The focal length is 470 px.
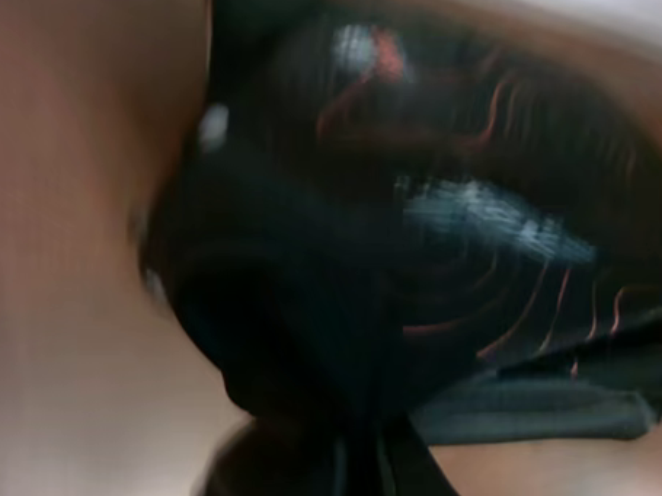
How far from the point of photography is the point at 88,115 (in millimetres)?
379

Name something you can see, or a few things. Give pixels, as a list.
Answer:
- jersey [475, 281]

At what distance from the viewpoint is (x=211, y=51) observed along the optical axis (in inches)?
16.63

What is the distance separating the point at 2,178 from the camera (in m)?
0.352

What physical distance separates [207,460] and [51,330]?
6.12 inches

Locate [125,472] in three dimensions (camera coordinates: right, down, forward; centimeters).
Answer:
(-15.4, 16.9, 36.2)

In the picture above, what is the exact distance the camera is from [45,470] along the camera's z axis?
342 mm

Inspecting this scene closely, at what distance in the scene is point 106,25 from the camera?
39.2 centimetres

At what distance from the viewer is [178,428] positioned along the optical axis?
38.0cm

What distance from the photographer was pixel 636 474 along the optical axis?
1.916 ft

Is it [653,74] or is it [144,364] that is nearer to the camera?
[144,364]

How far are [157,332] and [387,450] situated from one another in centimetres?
34.8

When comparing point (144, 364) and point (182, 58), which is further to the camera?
point (182, 58)

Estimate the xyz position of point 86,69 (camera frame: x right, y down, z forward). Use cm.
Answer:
(-19.1, -14.1, 38.2)

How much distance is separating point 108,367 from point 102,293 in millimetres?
56

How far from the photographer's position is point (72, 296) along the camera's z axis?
36.1 cm

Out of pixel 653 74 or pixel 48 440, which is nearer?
pixel 48 440

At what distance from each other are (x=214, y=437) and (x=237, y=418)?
0.023m
